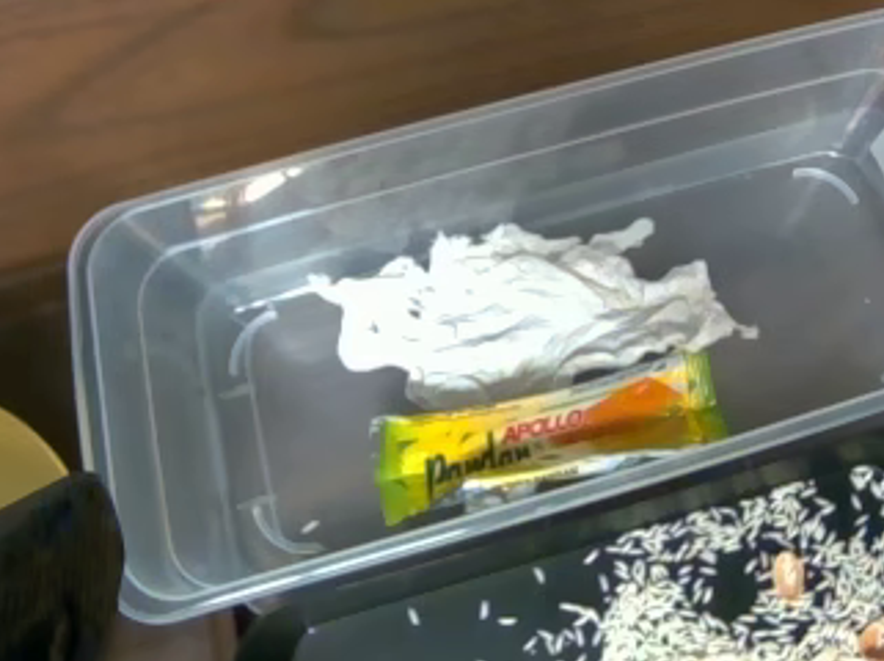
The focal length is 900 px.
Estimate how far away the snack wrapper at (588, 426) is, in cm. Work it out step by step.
Actual size ≈ 13.4 cm
Edges: (377, 472), (714, 399)
Apparent size = sqrt((714 - 377)^2 + (472 - 399)^2) = 345 px
Distance = focal length * actual size / apparent size = 900 * 13.4 / 345 = 35.0 cm
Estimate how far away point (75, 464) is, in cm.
36.3
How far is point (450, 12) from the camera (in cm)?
45.0
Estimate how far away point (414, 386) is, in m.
0.36
